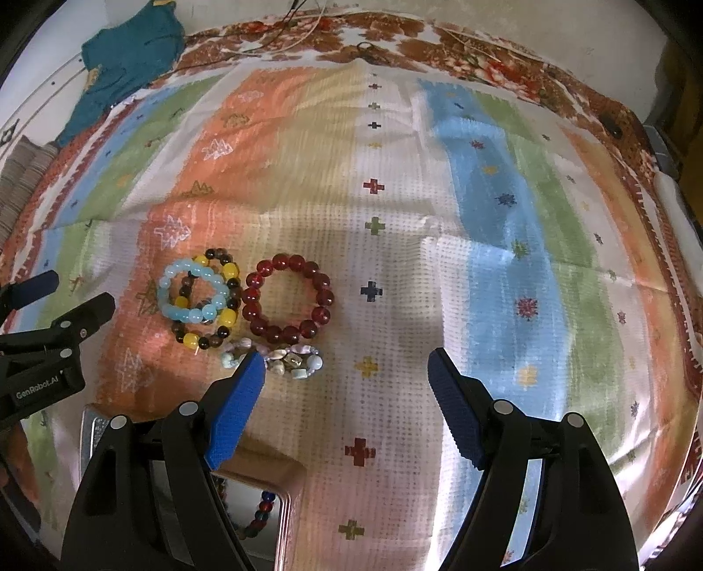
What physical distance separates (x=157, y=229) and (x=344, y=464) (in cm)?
26.5

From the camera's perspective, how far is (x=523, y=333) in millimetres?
192

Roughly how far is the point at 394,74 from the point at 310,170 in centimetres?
32.6

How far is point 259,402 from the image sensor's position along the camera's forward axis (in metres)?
0.169

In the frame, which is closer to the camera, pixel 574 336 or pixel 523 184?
pixel 574 336

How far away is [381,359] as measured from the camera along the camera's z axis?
0.181 metres

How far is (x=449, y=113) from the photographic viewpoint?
0.324 meters

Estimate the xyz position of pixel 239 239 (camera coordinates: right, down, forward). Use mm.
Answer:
(-98, -42, 222)

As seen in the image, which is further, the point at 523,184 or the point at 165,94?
the point at 165,94

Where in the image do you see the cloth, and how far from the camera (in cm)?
(505, 263), 21.5 cm

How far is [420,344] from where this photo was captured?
184 millimetres

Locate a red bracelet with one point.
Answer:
(287, 259)

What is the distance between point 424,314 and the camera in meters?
0.193

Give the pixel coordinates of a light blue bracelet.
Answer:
(170, 281)

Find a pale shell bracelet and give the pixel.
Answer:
(302, 365)

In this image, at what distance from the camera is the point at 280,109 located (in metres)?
0.308

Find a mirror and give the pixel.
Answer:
[259,509]

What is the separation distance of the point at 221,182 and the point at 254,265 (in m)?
0.116

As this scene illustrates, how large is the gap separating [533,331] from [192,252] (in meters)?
0.309

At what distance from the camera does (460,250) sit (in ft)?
0.699

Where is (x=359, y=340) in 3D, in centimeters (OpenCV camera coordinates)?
(0.6, 3.7, 18.8)

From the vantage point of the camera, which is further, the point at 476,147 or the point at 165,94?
the point at 165,94
